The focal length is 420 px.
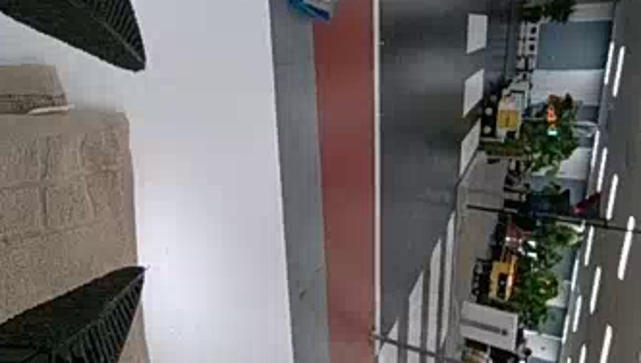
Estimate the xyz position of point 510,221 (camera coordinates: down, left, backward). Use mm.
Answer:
(1216, -5877, -13133)

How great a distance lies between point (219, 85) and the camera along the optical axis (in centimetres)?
37.4

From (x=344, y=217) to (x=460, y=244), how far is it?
509.3 centimetres

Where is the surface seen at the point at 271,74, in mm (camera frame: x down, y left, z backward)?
(-113, 52, -436)

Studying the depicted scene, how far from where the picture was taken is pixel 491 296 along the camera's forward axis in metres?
8.783

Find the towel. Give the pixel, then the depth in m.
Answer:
(43,199), 0.238 m

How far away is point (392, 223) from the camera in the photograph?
374.1 centimetres

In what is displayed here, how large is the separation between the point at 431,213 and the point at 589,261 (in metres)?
8.460

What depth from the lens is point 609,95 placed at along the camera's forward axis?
37.949ft

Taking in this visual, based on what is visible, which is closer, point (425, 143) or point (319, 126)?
point (319, 126)

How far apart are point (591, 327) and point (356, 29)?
10.051m

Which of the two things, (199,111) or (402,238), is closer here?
(199,111)

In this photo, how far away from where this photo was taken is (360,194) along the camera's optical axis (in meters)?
2.918

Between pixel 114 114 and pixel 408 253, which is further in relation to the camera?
pixel 408 253

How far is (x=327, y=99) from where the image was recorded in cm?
230.7

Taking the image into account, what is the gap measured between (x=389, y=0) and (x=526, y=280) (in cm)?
919.5

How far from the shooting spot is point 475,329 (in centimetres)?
715.8

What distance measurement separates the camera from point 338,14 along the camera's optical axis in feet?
7.594
